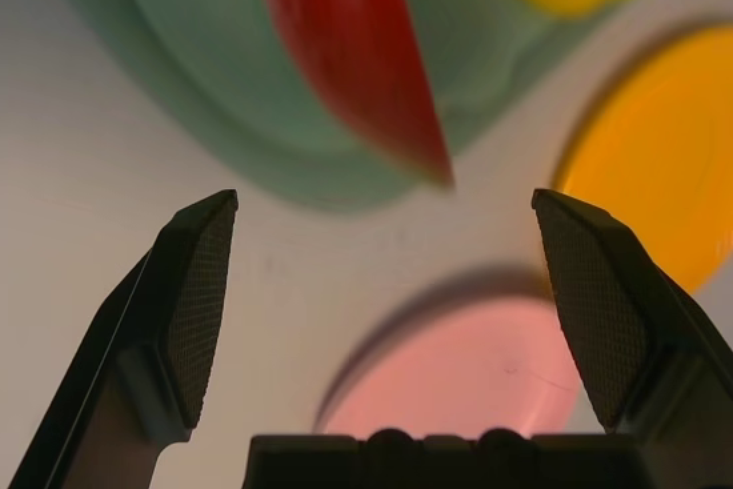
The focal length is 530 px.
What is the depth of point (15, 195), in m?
0.20
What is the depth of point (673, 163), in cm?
31.3
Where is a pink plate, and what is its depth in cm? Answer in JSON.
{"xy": [468, 371], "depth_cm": 32.2}
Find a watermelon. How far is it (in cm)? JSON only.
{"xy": [335, 5], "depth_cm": 21.1}
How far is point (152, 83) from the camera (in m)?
0.20
